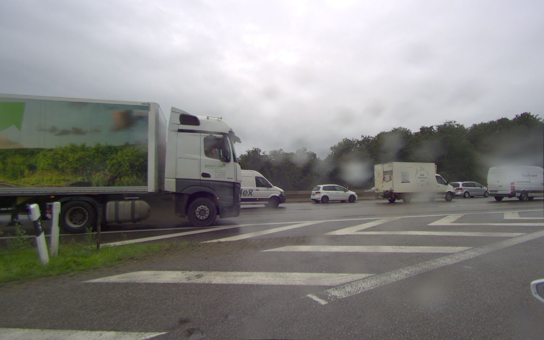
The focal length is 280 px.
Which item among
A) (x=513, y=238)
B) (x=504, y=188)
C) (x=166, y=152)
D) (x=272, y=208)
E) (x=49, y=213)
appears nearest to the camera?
(x=49, y=213)

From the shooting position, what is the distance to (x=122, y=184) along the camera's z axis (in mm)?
8801

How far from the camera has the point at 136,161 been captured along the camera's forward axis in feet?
29.3

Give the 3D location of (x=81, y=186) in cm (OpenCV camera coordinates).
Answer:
(-584, 41, 847)

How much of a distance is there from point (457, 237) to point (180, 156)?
8.26 meters

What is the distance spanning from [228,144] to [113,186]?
3816mm

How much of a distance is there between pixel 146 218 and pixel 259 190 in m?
10.5

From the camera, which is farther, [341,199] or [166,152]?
[341,199]

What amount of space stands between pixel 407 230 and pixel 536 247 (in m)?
2.52

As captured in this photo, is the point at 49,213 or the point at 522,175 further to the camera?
the point at 522,175

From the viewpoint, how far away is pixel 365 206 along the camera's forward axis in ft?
50.6

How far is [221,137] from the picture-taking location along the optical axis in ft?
32.1

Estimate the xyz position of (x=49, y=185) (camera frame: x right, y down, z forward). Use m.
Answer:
(-6.65, 0.37, 8.25)

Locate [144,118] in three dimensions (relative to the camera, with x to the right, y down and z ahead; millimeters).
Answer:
(-4173, -1660, 9004)

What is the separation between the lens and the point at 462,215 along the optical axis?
424 inches

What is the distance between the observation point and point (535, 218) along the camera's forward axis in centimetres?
1012

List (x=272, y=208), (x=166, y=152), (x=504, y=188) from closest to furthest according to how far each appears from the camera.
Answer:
1. (x=166, y=152)
2. (x=272, y=208)
3. (x=504, y=188)

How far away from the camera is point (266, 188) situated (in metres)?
19.2

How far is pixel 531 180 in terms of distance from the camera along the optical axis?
21.5 meters

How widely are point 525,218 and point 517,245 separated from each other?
18.0 ft

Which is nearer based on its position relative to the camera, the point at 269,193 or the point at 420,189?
the point at 269,193

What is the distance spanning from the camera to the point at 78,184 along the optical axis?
846 centimetres

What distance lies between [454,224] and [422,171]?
16.0m
